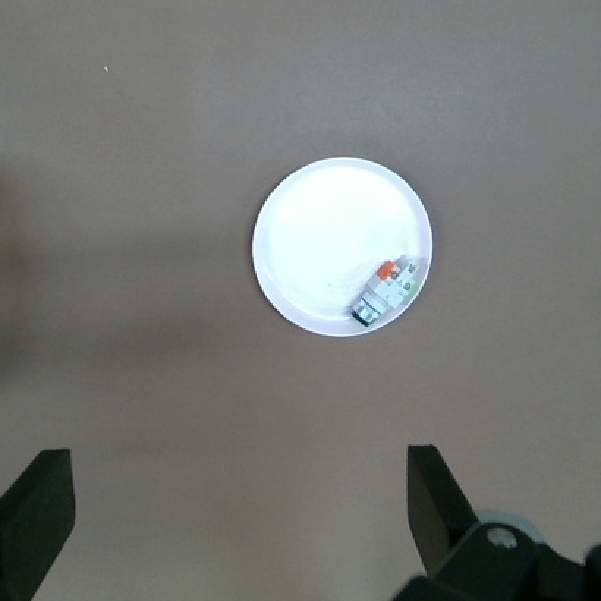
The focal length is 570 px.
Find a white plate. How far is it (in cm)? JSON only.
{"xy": [343, 216], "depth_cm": 59.0}
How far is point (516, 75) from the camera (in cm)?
57.6
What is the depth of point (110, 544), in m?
0.64
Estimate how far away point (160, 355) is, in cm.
60.9
